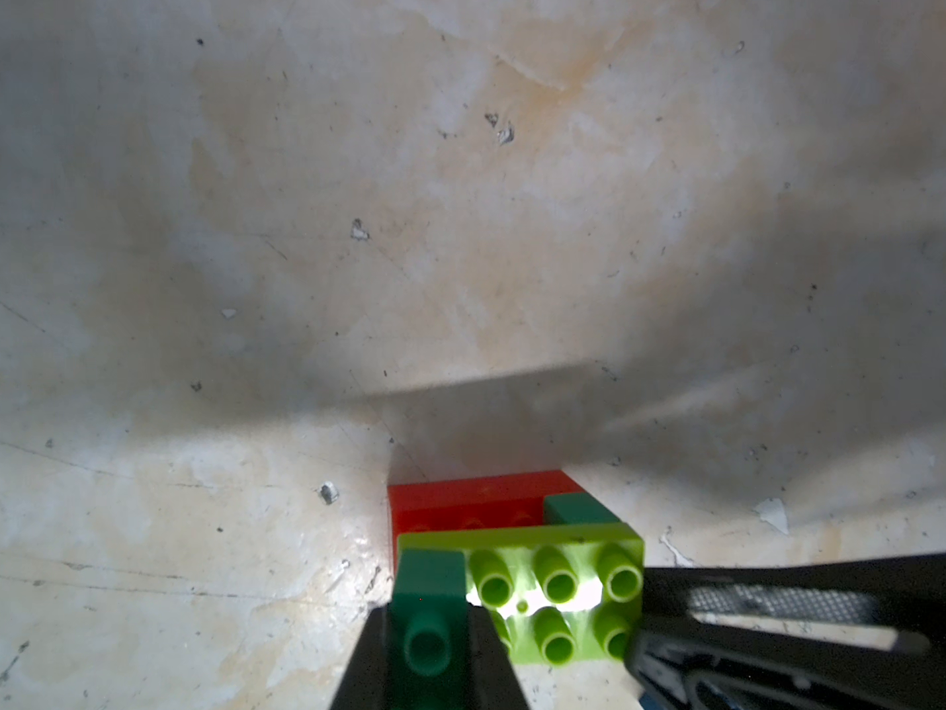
Straight-line range from the fingertips to the lime-green brick at [555, 576]: 3.3 centimetres.
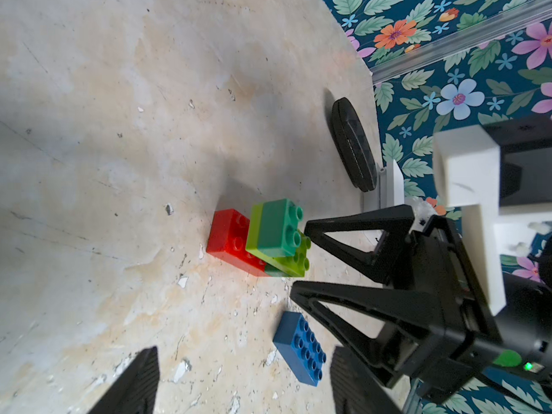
Straight-line range from the fingertips to the green brick at [273, 239]: 8.9 centimetres.
